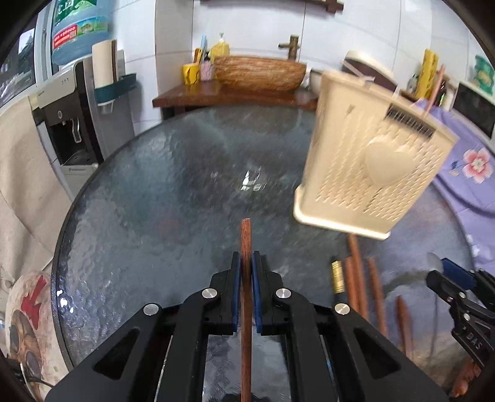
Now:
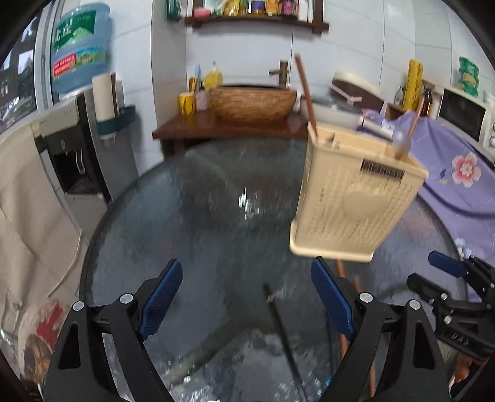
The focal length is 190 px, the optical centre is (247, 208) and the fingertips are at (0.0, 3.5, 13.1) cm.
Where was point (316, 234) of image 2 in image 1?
[328, 199]
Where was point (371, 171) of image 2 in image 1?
[398, 121]
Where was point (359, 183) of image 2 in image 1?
[384, 135]
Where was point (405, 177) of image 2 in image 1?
[435, 137]
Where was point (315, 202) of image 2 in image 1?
[329, 154]
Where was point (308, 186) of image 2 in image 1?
[322, 132]
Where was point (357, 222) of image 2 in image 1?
[377, 189]
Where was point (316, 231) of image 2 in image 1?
[329, 194]
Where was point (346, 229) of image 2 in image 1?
[364, 196]
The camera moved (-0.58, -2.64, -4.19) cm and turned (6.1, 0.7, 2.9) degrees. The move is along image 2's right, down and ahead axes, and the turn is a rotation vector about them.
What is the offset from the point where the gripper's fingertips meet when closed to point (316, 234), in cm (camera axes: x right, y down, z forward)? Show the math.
In image 1: (328, 199)
Lens distortion: too large to triangulate
Estimated depth ≈ 22.1 cm
Right of the camera ≈ 8.5 cm
Down from the camera ≈ 3.3 cm
From the fingertips = (right, down, depth) − fingertips = (8.5, 3.3, 22.1) − (0.0, 3.5, 13.1) = (8.5, -0.2, 9.0) cm
Between the fingers? no
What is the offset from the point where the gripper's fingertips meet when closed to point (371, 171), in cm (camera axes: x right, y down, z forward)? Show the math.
In image 1: (398, 121)
Lens distortion: too large to triangulate
Estimated depth ≈ 14.9 cm
Right of the camera ≈ 11.7 cm
Down from the camera ≈ -3.5 cm
From the fingertips = (right, down, depth) − fingertips = (11.7, -3.5, 14.9) − (0.0, 3.5, 13.1) = (11.7, -7.0, 1.8) cm
Between the fingers? no
